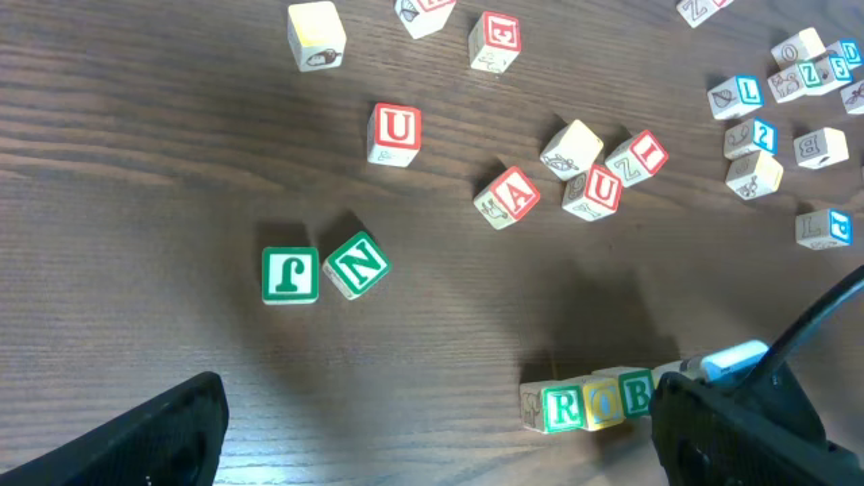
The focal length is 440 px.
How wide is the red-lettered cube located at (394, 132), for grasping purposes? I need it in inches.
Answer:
It measures about 1.4 inches.
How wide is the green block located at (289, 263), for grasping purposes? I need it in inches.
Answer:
It measures about 1.2 inches.
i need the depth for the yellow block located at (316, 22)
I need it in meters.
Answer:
About 0.283 meters from the camera.
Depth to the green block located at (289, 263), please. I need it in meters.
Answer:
0.249 meters or so.
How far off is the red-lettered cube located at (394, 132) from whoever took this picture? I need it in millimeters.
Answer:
Approximately 286 millimeters.
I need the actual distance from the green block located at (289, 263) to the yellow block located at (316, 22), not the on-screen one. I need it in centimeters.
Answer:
About 15.9 centimeters.
